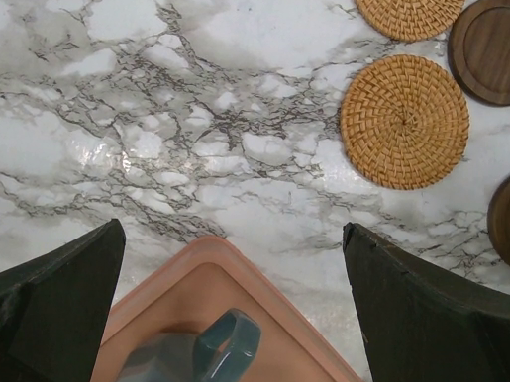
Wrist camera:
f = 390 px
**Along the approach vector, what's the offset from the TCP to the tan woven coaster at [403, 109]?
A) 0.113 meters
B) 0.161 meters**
B) 0.161 meters

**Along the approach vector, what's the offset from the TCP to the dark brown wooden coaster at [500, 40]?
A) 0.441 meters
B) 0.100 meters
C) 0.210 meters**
C) 0.210 meters

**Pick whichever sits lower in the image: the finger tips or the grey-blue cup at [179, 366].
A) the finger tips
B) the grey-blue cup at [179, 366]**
B) the grey-blue cup at [179, 366]

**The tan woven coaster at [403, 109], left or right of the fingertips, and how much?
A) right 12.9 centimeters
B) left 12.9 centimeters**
A) right 12.9 centimeters

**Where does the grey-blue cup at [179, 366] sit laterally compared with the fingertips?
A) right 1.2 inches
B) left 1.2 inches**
B) left 1.2 inches

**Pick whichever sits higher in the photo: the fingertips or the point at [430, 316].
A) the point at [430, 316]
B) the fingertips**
B) the fingertips

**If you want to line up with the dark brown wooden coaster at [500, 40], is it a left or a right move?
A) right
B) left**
A) right

